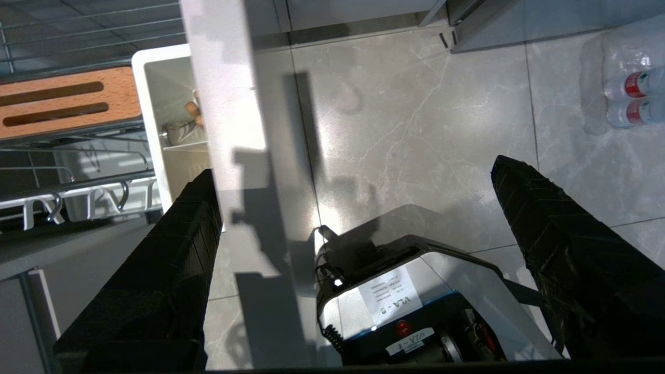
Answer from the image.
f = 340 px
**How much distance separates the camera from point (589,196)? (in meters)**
0.893

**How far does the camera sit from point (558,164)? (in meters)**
0.881

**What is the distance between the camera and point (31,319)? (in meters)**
0.427

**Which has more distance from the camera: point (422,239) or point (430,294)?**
point (422,239)

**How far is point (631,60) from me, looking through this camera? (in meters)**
0.789

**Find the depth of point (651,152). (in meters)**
0.888

